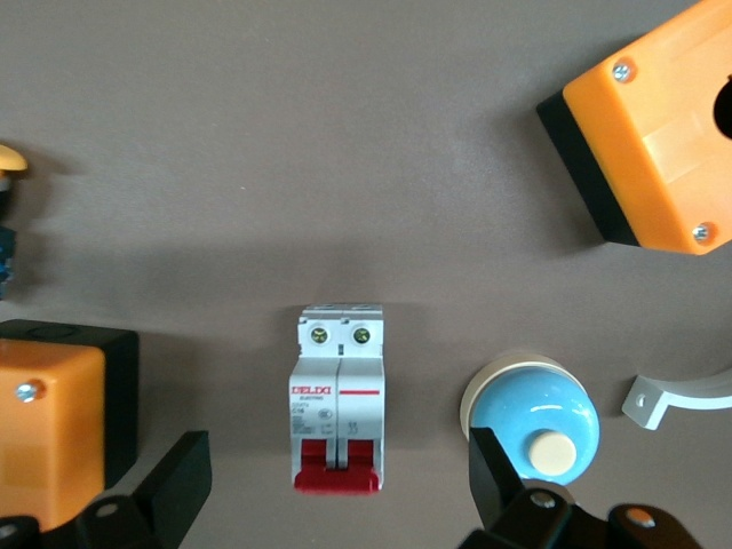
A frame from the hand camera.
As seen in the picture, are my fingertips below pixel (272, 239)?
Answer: Yes
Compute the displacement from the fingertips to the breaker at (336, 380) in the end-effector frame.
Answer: 0.1cm to the left, 2.0cm up and 0.4cm forward
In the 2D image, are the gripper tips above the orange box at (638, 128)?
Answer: No
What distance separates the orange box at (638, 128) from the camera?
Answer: 15.1cm
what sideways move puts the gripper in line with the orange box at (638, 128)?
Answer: 10.4cm to the right
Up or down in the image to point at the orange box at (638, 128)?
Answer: Up
